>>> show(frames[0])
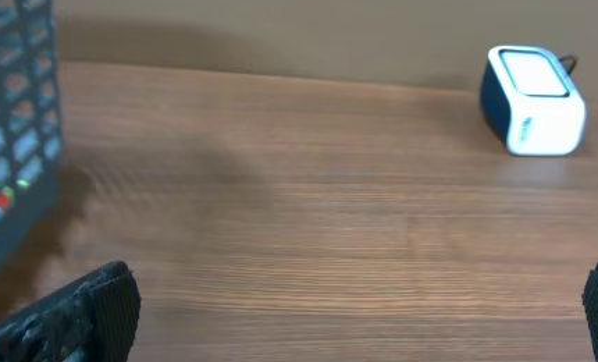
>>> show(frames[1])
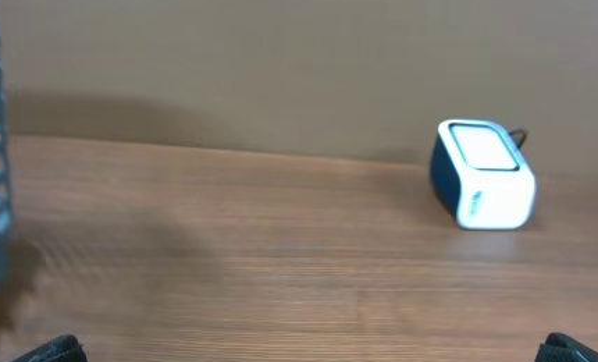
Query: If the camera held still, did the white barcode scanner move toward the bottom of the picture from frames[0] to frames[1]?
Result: yes
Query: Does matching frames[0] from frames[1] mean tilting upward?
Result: no
